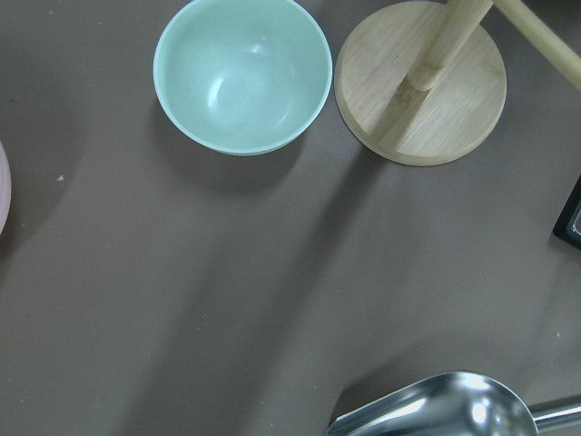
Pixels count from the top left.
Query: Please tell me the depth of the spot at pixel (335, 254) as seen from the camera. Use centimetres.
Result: Maybe 35.2 cm.
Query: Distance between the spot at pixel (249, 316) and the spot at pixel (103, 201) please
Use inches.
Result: ~6.2 in
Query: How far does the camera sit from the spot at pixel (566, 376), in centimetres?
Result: It's 33.9 cm away.
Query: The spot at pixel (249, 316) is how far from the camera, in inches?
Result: The camera is 13.5 in from the spot at pixel (249, 316).
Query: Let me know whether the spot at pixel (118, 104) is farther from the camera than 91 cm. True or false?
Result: false
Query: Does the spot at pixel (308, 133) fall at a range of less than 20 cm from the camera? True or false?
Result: false
